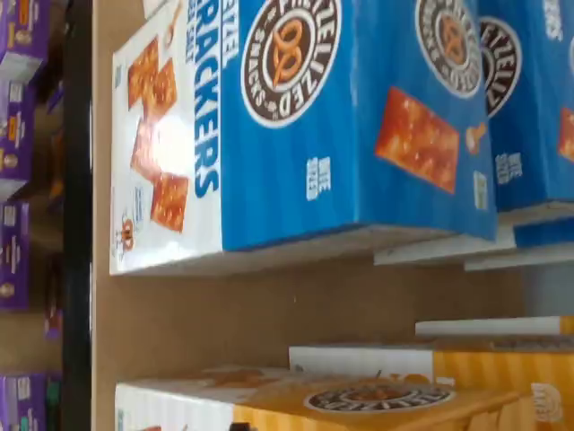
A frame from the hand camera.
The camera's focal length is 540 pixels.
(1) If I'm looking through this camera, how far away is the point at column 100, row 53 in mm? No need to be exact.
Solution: 348
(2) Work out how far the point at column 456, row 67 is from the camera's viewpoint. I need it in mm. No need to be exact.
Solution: 195
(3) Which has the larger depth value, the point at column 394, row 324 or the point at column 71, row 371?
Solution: point at column 394, row 324
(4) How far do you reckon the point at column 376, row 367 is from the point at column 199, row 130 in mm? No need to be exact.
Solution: 173
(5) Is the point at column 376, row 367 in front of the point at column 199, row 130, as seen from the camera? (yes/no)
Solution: No.
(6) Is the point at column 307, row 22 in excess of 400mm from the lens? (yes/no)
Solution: No.
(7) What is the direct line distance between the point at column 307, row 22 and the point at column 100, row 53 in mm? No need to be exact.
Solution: 204
